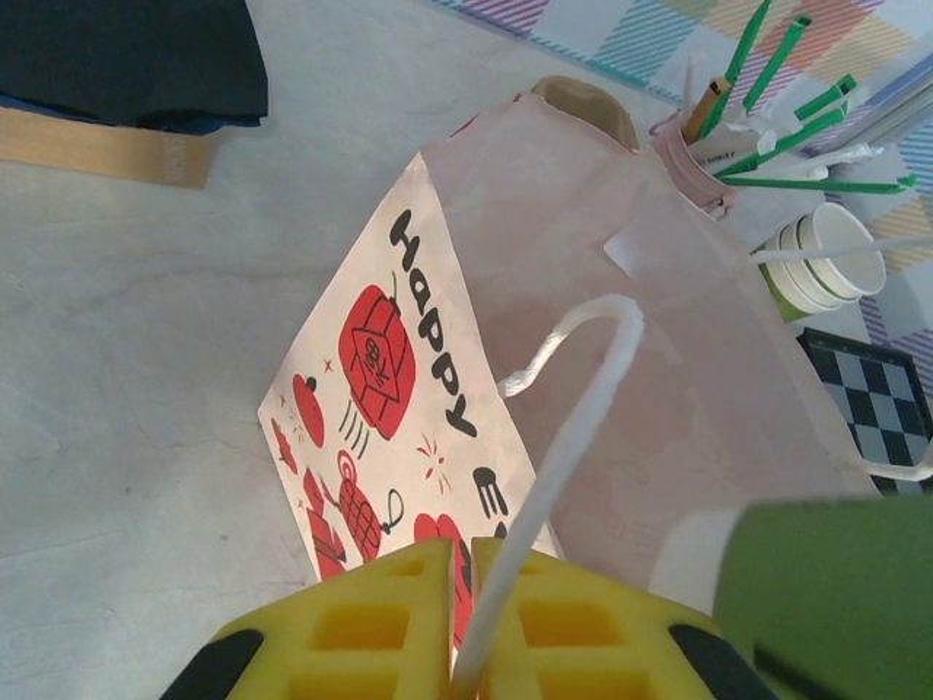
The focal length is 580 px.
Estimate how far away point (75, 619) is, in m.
0.29
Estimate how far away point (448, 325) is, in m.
0.15
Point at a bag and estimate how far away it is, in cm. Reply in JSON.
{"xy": [397, 444], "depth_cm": 19.2}
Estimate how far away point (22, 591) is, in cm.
29.1
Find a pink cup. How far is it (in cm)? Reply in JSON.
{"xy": [697, 185], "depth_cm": 49.7}
